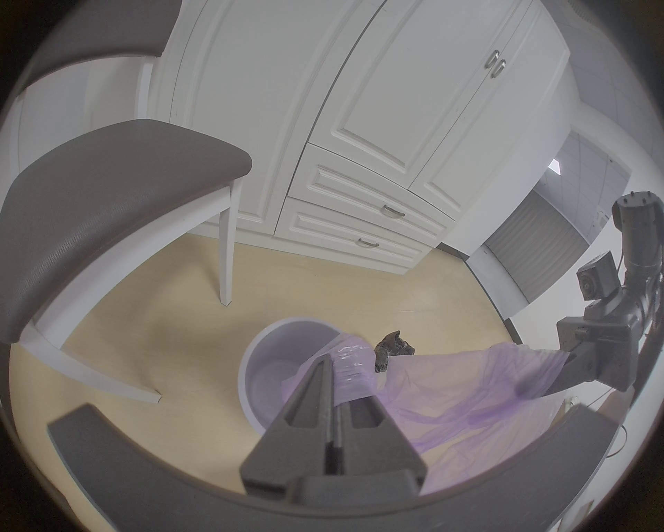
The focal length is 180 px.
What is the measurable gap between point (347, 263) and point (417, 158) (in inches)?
21.72

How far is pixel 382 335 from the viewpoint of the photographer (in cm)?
69.4

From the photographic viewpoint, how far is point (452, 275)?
153.8cm

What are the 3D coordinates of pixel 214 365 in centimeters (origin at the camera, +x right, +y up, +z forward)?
(-30.3, -25.4, 37.6)

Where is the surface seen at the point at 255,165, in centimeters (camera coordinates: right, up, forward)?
(-22.8, 29.9, 46.2)

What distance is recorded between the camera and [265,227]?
63.8cm

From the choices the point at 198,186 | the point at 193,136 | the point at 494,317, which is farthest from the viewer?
the point at 494,317

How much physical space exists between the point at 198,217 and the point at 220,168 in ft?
0.251

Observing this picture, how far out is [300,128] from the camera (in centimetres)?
40.8

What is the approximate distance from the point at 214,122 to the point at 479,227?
2.406 meters

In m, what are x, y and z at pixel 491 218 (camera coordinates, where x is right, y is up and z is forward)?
(1.838, 0.559, 1.592)

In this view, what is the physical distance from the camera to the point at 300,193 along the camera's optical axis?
560mm

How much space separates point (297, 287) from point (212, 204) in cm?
47.7

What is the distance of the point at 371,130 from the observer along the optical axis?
0.438 m

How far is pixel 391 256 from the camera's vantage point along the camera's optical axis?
2.953 feet

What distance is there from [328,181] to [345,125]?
17.9cm

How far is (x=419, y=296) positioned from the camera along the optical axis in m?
1.011

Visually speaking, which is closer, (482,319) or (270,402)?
(270,402)

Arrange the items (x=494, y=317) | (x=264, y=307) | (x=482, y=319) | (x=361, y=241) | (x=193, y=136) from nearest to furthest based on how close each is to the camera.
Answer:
(x=193, y=136) < (x=264, y=307) < (x=361, y=241) < (x=482, y=319) < (x=494, y=317)

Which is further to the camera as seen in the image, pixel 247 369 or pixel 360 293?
pixel 360 293

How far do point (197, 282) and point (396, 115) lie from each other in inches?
31.41

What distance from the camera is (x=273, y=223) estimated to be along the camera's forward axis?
0.635 metres
